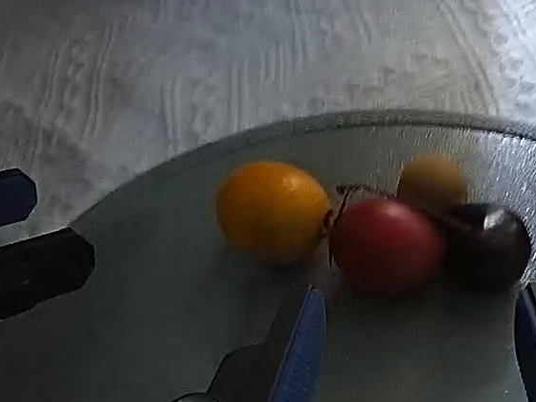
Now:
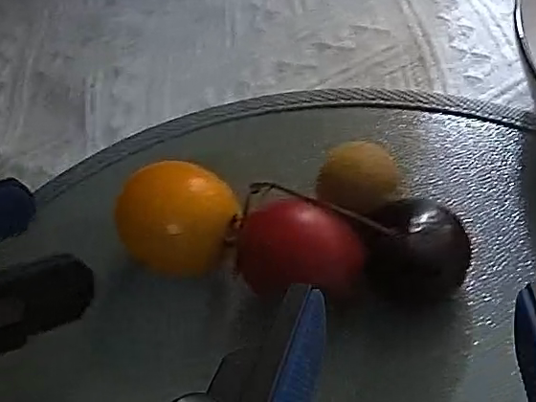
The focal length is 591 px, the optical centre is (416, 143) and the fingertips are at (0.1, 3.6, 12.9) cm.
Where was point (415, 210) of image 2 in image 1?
[485, 211]
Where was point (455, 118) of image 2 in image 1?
[509, 137]
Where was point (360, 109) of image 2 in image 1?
[426, 127]
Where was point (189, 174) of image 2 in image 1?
[287, 174]
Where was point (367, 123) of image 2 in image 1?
[432, 139]
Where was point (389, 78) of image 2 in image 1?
[449, 100]
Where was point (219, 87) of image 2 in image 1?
[294, 102]
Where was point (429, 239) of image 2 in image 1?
[498, 236]
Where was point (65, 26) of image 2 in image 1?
[136, 36]
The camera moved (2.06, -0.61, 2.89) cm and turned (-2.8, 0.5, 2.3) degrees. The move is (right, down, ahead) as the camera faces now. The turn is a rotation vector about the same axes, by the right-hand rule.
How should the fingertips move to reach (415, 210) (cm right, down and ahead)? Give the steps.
Match in image 1: (485, 211)
Lens distortion: small
Corrected for the turn = (485, 211) rotated by (2.8, -0.5, -2.3) degrees = (482, 179)
Disparity in x = 482 − 415 = 67 px
Pixels from centre = 482 − 416 = 66 px
Depth = (focal length × move right − pixels from centre × move ahead) ÷ disparity = (591 × 2.06 − 66 × 2.89) ÷ 67 = (1217.46 − 190.74) ÷ 67 = 1026.72 ÷ 67 = 15.3 cm
Right of the camera = (x − centre x) × depth ÷ focal length = (415 − 416) × 15.3 ÷ 591 = 0.0 cm
Down from the camera = (y − centre y) × depth ÷ focal length = (210 − 143) × 15.3 ÷ 591 = 1.7 cm
From the fingertips = (right, down, depth) − fingertips = (0.0, 1.7, 15.3) − (0.1, 3.6, 12.9) = (-0.1, -1.9, 2.4) cm
Would the fingertips close on that exact spot? no
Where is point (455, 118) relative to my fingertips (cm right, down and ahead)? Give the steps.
Match in image 1: (509, 137)
Lens distortion: small
Corrected for the turn = (509, 137) rotated by (2.8, -0.5, -2.3) degrees = (503, 104)
Disparity in x = 503 − 455 = 48 px
Pixels from centre = 503 − 416 = 87 px
Depth = (focal length × move right − pixels from centre × move ahead) ÷ disparity = (591 × 2.06 − 87 × 2.89) ÷ 48 = (1217.46 − 251.43) ÷ 48 = 966.03 ÷ 48 = 20.1 cm
Right of the camera = (x − centre x) × depth ÷ focal length = (455 − 416) × 20.1 ÷ 591 = 1.3 cm
Down from the camera = (y − centre y) × depth ÷ focal length = (118 − 143) × 20.1 ÷ 591 = -0.9 cm
From the fingertips = (right, down, depth) − fingertips = (1.3, -0.9, 20.1) − (0.1, 3.6, 12.9) = (1.2, -4.5, 7.2) cm
Would the fingertips close on that exact spot? no
